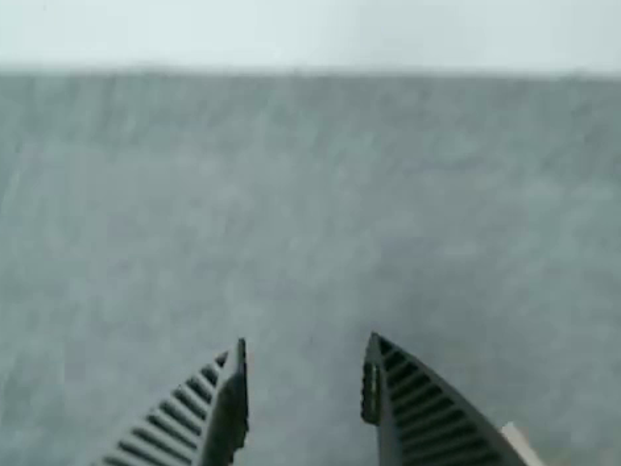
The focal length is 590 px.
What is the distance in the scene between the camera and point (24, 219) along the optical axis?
0.364 m

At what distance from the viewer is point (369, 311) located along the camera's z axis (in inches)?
13.53

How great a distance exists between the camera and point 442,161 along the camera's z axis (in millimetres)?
401

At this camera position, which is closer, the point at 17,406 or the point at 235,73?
the point at 17,406

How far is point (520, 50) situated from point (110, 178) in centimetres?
30.2

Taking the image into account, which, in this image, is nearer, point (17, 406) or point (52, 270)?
point (17, 406)

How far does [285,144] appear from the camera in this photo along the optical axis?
0.403m

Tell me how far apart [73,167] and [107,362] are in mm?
138

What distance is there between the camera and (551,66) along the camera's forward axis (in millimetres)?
448

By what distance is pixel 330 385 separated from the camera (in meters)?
0.320

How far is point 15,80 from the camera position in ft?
1.386

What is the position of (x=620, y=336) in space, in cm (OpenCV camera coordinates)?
(17.6, 5.9, 34.2)

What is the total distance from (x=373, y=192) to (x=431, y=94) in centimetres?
9.7

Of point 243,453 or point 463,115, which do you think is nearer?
point 243,453

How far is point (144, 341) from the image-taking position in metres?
0.328

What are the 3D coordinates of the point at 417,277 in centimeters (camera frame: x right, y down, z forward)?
(6.4, 2.6, 35.7)

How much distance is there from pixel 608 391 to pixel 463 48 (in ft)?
0.827

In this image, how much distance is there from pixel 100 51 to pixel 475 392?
339 mm

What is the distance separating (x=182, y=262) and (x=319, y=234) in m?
0.085

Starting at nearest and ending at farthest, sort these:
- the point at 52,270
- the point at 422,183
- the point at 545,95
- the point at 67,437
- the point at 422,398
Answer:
the point at 422,398 → the point at 67,437 → the point at 52,270 → the point at 422,183 → the point at 545,95

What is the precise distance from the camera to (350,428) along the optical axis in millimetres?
309

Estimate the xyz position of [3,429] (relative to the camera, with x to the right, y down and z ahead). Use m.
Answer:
(-0.158, 0.101, 0.299)

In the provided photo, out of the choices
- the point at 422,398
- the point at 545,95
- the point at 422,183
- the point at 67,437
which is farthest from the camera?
the point at 545,95
